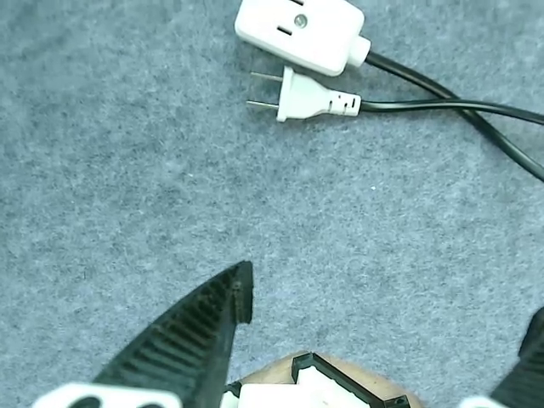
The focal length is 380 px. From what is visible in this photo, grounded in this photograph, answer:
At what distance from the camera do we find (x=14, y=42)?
0.584 ft

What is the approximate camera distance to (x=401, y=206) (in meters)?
0.20

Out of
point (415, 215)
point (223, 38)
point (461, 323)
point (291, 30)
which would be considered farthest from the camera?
point (461, 323)

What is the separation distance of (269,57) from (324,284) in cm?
12.4

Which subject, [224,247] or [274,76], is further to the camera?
[224,247]

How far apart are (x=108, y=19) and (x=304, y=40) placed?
0.09 meters

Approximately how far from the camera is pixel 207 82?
18.3cm

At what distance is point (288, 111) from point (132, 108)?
0.08 meters

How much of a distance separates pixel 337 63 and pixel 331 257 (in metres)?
0.10

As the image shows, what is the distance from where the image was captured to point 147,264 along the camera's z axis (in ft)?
0.70

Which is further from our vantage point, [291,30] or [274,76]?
[274,76]

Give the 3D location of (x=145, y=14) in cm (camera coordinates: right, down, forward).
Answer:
(-6.2, -8.6, 17.4)

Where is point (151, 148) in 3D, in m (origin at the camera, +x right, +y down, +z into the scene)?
(-0.065, -0.029, 0.192)

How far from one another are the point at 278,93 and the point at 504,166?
12.0 cm

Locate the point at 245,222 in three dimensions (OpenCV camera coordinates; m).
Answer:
(-0.020, 0.009, 0.205)

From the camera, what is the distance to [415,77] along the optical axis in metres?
0.17

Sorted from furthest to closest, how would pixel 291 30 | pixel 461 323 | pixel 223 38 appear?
pixel 461 323 > pixel 223 38 > pixel 291 30

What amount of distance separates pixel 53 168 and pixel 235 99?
0.10 meters

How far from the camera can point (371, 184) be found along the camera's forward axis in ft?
0.65

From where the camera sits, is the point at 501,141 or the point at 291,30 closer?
the point at 291,30

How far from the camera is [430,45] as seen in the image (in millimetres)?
177

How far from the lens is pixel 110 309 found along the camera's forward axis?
0.22 m

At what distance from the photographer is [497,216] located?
0.20m
